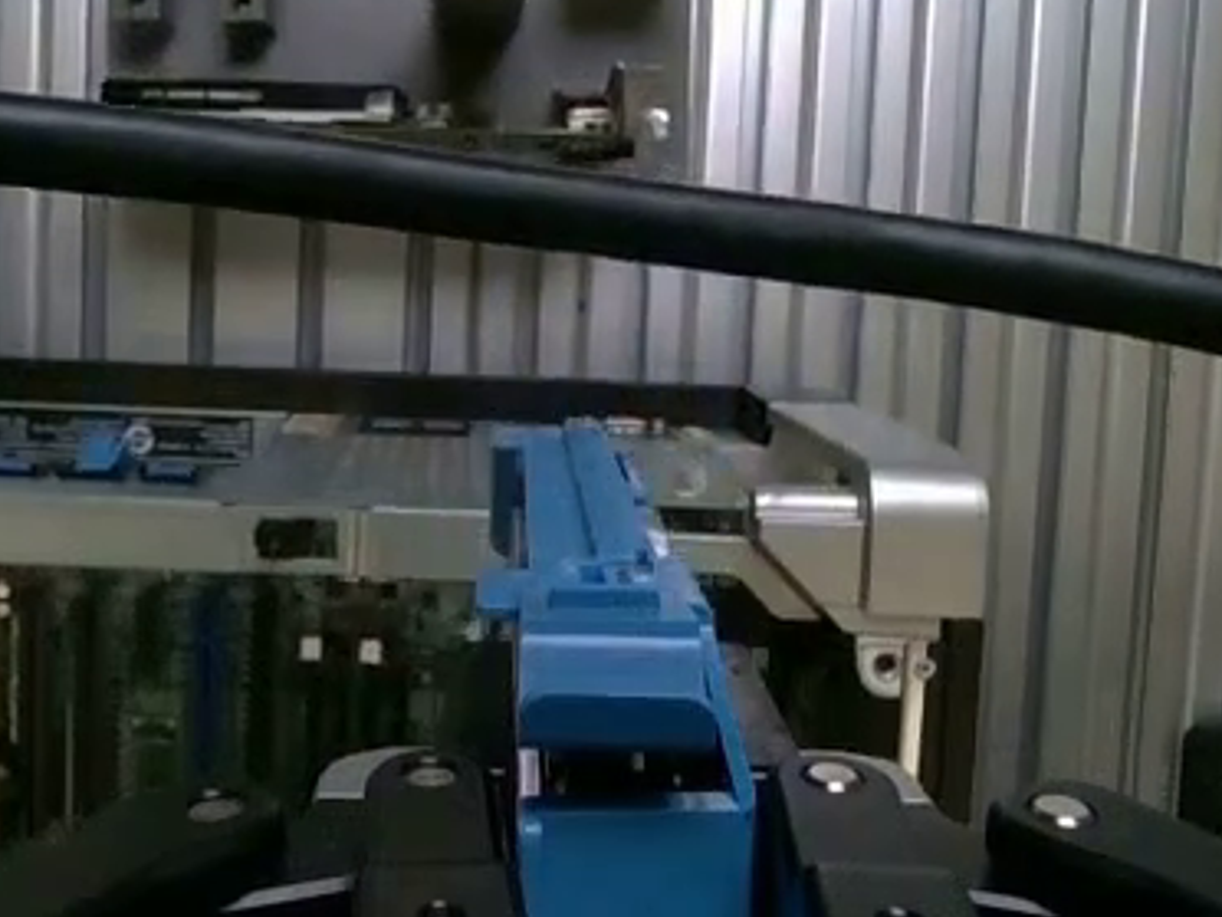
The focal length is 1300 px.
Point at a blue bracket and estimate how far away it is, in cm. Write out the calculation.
Pixel: (638, 875)
Opposite edges: (522, 742), (732, 709)
Size in the image = √((732 − 522)² + (742 − 709)²) = 213 px
True size ≈ 1.9 cm
Distance = focal length × true size ÷ size in the image = 1300 × 1.9 ÷ 213 = 11.6 cm
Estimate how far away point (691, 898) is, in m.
0.111
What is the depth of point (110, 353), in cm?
47.0
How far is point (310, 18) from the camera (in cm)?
45.5
